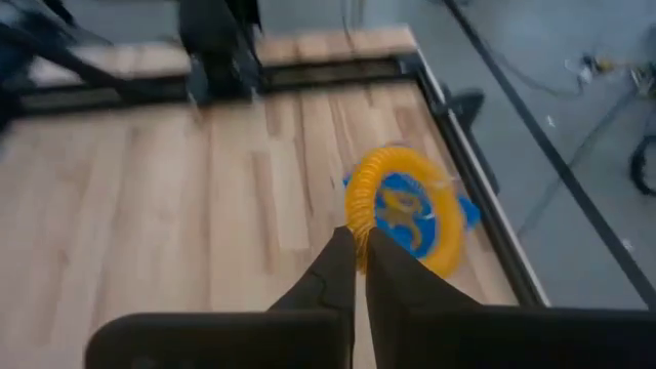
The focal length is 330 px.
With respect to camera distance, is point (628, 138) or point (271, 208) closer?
point (271, 208)

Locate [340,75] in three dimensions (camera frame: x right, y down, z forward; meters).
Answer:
(0.031, -0.213, 0.636)

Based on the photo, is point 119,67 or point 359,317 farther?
point 119,67

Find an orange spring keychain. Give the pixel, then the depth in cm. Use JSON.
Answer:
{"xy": [402, 209], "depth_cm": 48.2}

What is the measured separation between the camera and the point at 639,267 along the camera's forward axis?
136.6 centimetres

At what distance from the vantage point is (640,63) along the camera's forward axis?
212.3 centimetres

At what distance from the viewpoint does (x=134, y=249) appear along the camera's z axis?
44.6 centimetres

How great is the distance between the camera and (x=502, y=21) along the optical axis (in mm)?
2340

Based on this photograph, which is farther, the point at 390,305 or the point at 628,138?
the point at 628,138

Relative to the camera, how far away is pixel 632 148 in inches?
67.80

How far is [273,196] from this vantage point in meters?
0.498

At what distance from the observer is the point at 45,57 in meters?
0.483

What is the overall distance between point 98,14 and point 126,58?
1.968m

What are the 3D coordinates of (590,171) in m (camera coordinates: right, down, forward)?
(1.318, -0.074, 1.628)

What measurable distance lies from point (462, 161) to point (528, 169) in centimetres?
133.4

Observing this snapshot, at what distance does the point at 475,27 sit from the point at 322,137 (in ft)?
7.415

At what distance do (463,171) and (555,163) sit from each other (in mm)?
1459

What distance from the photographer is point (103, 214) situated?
474mm
